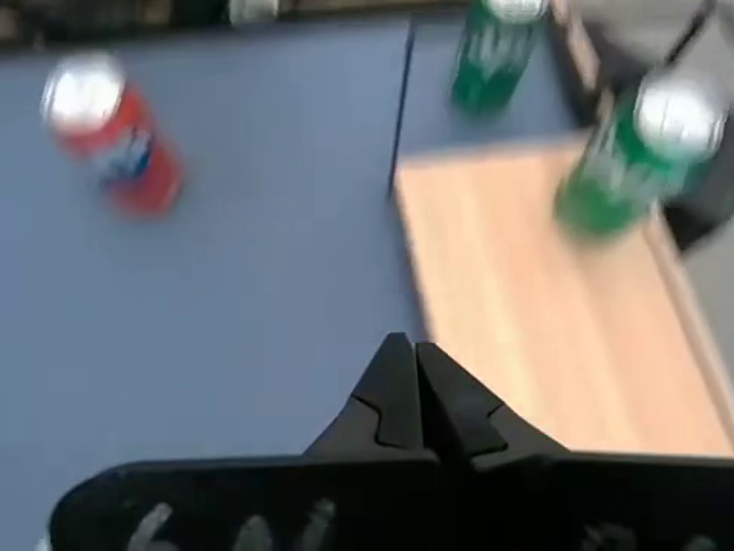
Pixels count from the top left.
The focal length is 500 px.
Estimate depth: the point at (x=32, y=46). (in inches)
19.8
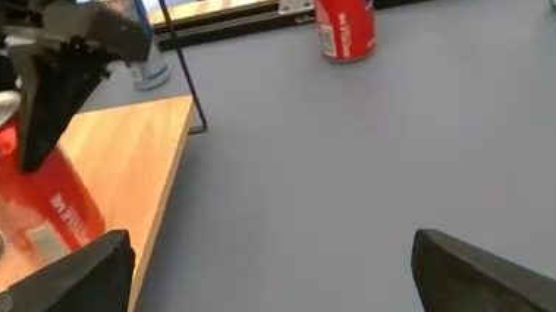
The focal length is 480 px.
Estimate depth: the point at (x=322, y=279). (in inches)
13.8
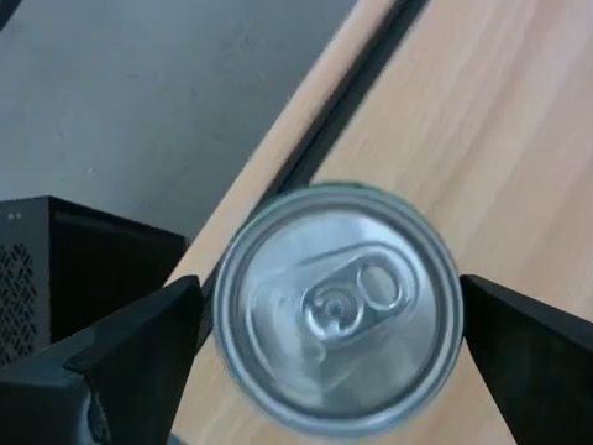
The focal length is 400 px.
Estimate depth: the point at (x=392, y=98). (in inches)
8.4
